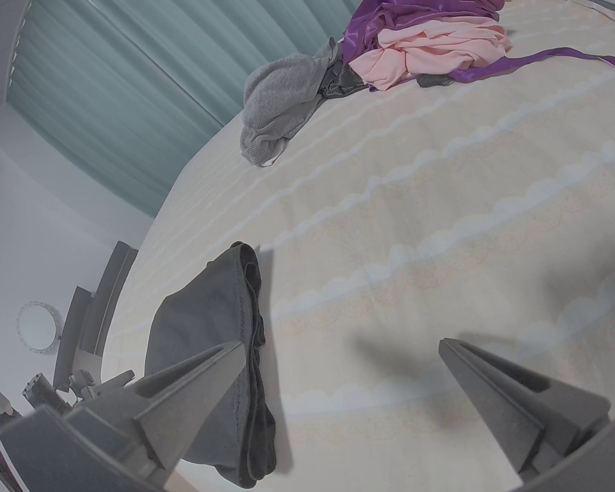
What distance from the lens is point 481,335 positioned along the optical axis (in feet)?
0.28

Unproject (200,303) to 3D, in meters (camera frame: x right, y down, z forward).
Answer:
(-0.123, 0.066, 0.233)

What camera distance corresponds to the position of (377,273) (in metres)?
0.14

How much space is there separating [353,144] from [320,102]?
0.22 meters

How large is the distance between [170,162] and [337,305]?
2177 mm

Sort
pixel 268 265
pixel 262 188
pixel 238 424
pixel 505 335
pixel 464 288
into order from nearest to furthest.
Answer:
pixel 505 335 < pixel 464 288 < pixel 238 424 < pixel 268 265 < pixel 262 188

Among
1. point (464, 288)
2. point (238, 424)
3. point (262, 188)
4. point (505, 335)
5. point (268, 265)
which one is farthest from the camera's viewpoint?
point (262, 188)

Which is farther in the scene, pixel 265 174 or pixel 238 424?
pixel 265 174

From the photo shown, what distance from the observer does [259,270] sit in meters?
0.22

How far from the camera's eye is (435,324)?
103 mm

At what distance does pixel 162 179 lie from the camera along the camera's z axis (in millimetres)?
1869

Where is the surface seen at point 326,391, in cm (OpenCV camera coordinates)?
(1.0, 9.5, 12.5)

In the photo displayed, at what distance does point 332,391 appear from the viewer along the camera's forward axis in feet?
0.40

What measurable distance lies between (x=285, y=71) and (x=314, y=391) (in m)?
0.46

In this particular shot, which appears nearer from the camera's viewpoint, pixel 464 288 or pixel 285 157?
pixel 464 288

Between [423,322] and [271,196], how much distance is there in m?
0.24

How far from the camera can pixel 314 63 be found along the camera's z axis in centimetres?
32.6

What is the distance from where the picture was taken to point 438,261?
118mm

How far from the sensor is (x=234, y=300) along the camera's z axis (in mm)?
197

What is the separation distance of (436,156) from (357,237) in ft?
0.32

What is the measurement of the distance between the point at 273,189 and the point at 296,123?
0.16 meters

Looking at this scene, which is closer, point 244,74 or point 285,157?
point 285,157

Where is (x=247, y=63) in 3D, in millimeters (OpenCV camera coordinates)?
(-426, -1169, 1123)
